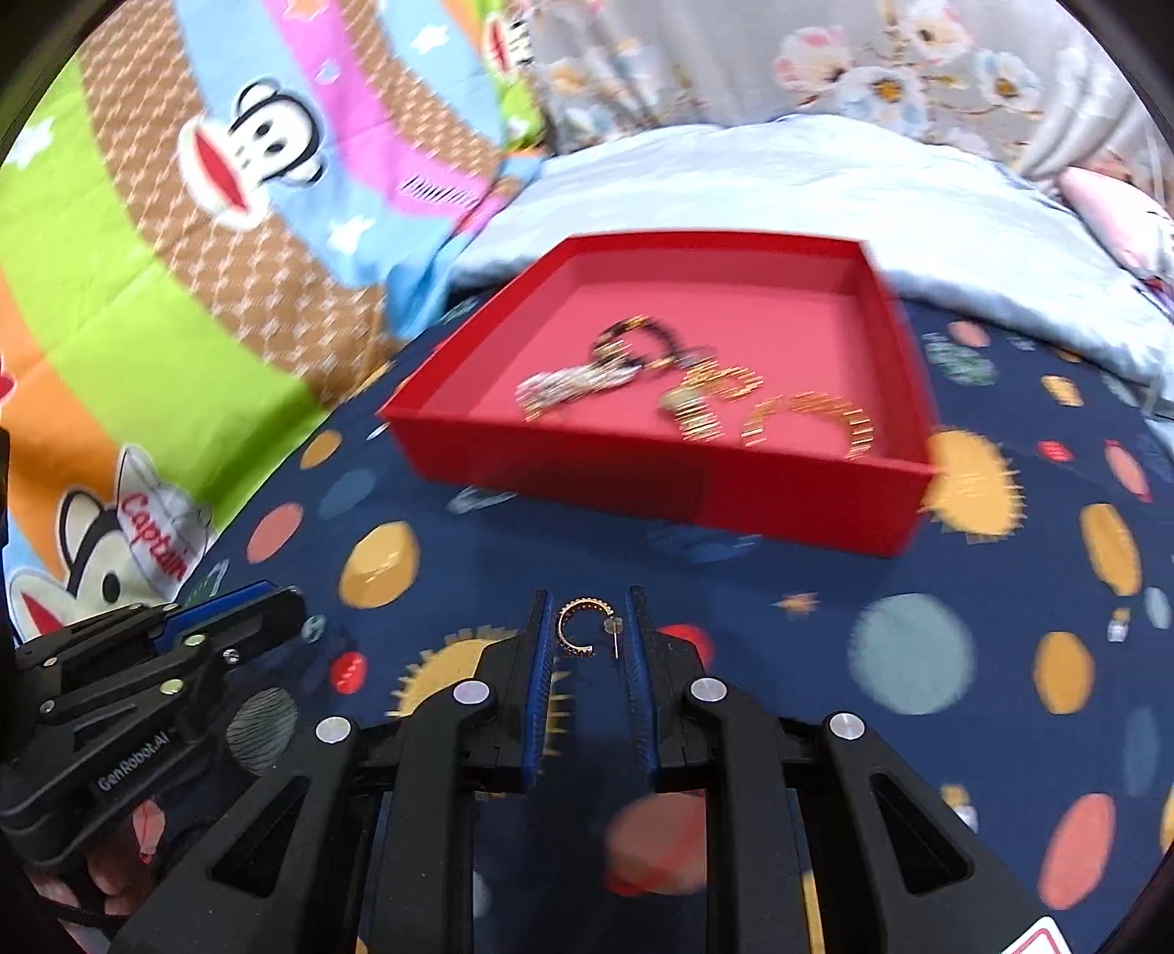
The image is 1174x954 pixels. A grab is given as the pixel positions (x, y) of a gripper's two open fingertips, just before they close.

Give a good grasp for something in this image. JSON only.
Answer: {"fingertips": [[869, 329], [911, 338]]}

